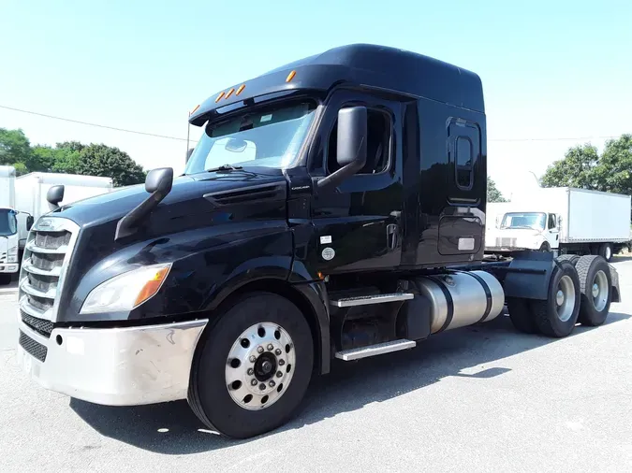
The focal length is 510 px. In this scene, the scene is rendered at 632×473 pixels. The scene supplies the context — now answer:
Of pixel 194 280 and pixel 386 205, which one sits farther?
pixel 386 205

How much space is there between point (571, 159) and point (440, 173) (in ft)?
118

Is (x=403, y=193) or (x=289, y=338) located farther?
(x=403, y=193)

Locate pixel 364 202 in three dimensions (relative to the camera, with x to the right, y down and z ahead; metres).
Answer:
(0.43, -0.30, 4.46)

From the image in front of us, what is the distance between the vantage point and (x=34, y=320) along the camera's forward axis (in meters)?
3.53

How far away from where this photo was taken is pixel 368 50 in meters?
4.68

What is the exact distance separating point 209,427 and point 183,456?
25cm

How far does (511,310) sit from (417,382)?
2.88 m

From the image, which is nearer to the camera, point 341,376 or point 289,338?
point 289,338

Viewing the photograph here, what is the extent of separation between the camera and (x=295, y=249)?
385cm

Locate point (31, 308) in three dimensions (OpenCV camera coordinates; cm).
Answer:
(-202, 52, 359)

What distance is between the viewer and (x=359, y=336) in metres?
4.52

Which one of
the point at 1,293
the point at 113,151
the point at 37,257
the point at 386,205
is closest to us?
the point at 37,257

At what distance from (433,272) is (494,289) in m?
0.95

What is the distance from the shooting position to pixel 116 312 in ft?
10.1

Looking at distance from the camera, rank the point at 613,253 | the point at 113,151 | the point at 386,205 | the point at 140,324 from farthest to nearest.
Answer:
the point at 113,151, the point at 613,253, the point at 386,205, the point at 140,324

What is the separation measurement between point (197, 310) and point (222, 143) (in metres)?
2.06

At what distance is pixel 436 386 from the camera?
4.70 metres

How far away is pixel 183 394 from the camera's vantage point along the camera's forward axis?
3273 millimetres

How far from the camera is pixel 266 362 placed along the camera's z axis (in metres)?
3.60

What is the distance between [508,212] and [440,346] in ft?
50.8

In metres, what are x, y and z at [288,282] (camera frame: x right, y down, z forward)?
(-0.20, 0.35, 3.81)

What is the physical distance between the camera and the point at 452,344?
21.4 feet
